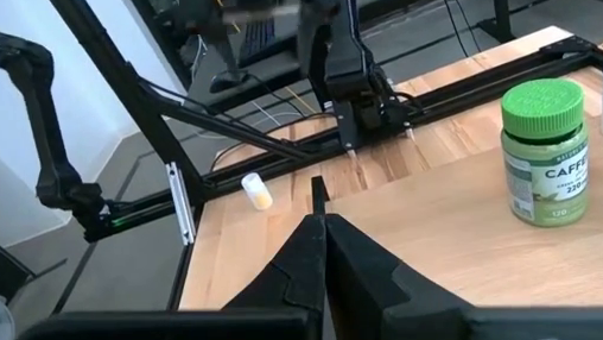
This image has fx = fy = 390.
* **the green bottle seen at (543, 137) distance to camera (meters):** 0.23
